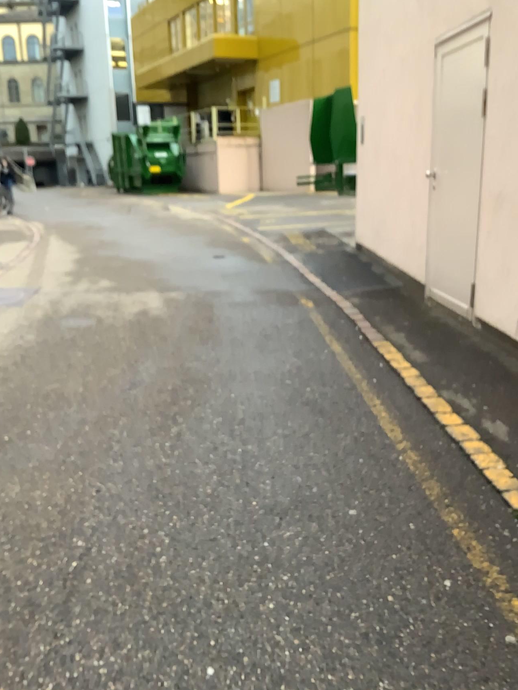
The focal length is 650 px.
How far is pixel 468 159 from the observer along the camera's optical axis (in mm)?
4725

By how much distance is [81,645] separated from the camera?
5.98ft

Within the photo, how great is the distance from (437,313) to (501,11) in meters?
2.08

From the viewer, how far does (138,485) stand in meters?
2.70

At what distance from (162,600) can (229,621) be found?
0.23 metres

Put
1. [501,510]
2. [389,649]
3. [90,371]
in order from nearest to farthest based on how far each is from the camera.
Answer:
[389,649] → [501,510] → [90,371]

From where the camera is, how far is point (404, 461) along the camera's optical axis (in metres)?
2.94

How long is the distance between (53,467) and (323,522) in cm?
122

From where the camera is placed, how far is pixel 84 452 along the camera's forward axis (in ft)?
9.78

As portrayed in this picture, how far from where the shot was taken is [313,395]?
3.67m

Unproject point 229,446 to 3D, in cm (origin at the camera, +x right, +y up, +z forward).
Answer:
(-14, -48, 304)

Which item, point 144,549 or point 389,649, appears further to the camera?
point 144,549

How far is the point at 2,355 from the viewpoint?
4.36 m

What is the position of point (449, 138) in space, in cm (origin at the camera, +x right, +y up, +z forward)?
(146, 158, 499)

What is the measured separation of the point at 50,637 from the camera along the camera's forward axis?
1853mm

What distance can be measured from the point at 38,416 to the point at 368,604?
6.72ft

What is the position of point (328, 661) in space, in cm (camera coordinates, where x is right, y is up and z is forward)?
(19, -87, 180)

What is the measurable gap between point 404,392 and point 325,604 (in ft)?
6.24

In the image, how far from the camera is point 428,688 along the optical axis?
1.72 m

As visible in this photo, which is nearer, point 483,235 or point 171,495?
point 171,495

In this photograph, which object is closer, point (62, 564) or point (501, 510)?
point (62, 564)

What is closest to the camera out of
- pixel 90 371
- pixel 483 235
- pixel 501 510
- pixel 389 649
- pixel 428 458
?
pixel 389 649

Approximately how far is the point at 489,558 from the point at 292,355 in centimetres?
221
